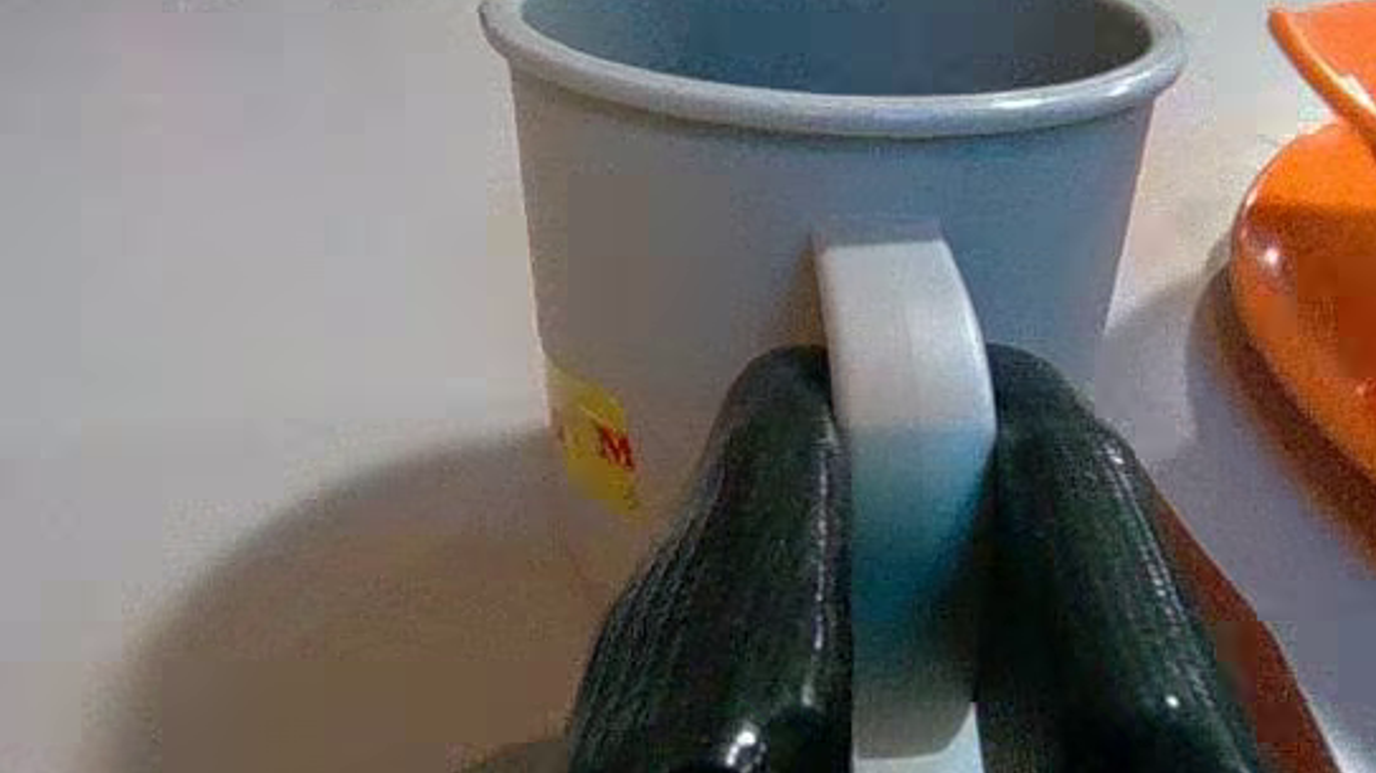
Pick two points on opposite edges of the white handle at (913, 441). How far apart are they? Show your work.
True size ≈ 4.6 cm
Opposite edges: (895, 221), (940, 746)
Apparent size = sqrt((940 - 895)^2 + (746 - 221)^2) = 527 px
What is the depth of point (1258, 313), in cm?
21.1
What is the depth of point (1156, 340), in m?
0.217
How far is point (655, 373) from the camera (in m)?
0.119
